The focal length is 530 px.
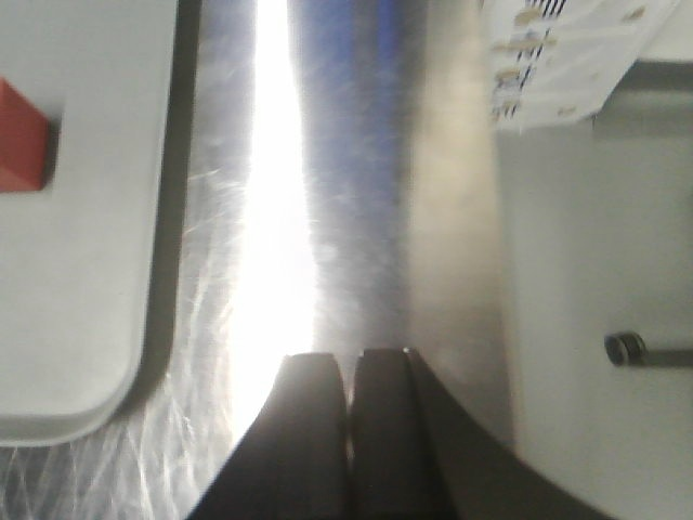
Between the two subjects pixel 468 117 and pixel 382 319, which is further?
pixel 468 117

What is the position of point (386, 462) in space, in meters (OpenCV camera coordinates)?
(0.006, 0.032, 0.078)

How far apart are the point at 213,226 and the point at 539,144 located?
0.973 m

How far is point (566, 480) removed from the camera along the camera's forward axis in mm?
944

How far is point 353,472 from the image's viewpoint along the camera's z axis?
0.253 feet

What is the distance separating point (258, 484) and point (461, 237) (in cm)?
16.2

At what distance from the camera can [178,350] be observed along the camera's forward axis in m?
0.211

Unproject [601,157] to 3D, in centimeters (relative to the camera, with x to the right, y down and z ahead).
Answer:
(49.0, -16.0, 104.3)

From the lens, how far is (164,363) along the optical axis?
21.0 cm

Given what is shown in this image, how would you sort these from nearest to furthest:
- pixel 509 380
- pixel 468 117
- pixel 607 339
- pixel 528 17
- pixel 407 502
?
pixel 407 502
pixel 509 380
pixel 468 117
pixel 528 17
pixel 607 339

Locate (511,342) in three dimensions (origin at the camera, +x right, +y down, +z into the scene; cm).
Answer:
(6.5, 4.0, 21.1)

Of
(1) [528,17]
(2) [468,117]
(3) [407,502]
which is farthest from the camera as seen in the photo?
(1) [528,17]

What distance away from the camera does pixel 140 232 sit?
0.221 meters

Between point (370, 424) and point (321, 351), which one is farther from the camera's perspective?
point (321, 351)

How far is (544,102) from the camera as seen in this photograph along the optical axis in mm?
998

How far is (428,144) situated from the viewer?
0.757ft

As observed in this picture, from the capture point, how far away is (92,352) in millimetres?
208

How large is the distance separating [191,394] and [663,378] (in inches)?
38.20

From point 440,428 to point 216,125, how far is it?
0.614 feet

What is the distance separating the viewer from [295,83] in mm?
242

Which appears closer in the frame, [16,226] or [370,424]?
[370,424]

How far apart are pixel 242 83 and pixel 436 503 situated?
211mm

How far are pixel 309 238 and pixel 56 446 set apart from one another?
0.124 meters
